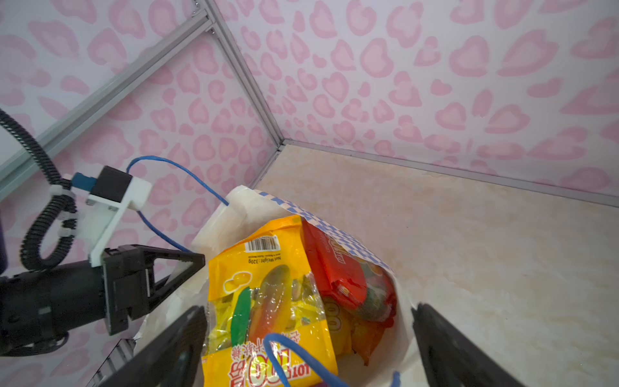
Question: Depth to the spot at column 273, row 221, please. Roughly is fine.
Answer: 30 centimeters

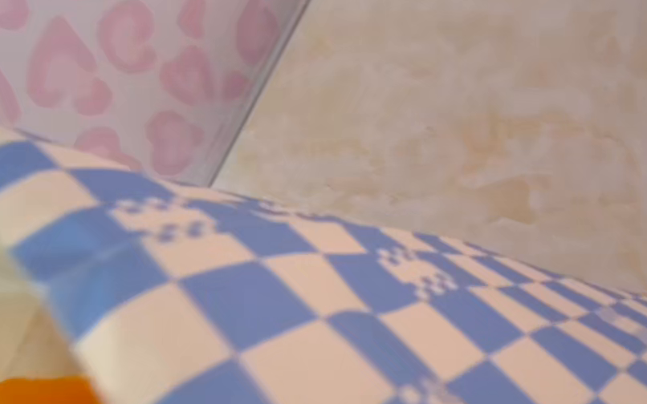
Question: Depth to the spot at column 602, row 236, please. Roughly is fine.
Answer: 29 centimeters

